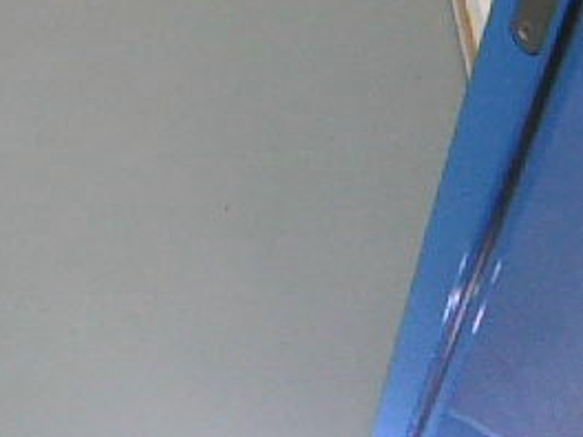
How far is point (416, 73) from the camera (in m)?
1.634
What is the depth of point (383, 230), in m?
1.478
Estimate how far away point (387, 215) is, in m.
1.488
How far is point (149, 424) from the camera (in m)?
1.323
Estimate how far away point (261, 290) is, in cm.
142.5
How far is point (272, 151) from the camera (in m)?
1.563
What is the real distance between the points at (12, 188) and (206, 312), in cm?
33.3
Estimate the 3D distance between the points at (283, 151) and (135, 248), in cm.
25.8
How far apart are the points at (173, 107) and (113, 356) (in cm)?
39.9
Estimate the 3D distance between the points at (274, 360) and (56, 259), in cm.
32.1
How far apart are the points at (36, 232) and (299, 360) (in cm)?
39.4
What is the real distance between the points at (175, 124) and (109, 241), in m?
0.209
